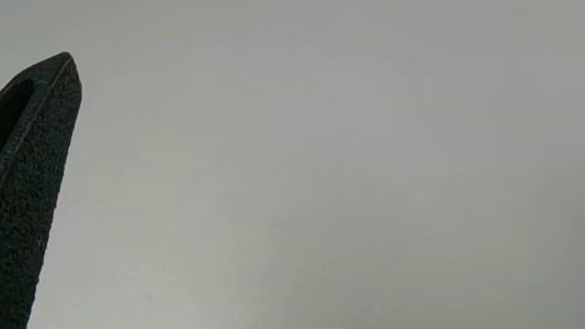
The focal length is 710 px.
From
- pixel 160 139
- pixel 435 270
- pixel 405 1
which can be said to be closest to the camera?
pixel 435 270

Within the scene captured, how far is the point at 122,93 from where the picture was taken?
1.073ft

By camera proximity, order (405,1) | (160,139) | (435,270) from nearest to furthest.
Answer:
(435,270) → (160,139) → (405,1)

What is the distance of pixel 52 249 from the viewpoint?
272 millimetres

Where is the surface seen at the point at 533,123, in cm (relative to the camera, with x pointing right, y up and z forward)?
(9.7, 1.7, 28.0)

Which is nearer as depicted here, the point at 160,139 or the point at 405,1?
the point at 160,139

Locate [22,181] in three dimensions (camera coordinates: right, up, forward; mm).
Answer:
(-37, -2, 98)

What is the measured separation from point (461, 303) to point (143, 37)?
208 mm

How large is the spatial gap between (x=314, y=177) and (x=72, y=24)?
0.570 feet

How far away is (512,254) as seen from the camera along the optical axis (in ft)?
0.79

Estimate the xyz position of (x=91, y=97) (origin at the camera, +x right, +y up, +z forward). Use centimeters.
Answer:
(-9.3, 3.2, 32.9)

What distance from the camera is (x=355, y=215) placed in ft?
0.86

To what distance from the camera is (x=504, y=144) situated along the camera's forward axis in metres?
0.28

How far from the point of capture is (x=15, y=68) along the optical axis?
1.153 ft

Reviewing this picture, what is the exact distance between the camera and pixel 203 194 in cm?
28.0

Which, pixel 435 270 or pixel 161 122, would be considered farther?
pixel 161 122

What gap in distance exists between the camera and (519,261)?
0.24 metres

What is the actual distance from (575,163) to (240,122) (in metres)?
0.14

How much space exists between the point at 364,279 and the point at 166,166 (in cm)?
9.8

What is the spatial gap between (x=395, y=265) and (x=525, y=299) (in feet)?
0.14

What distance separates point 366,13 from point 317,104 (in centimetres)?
6.7

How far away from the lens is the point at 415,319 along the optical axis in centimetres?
23.2
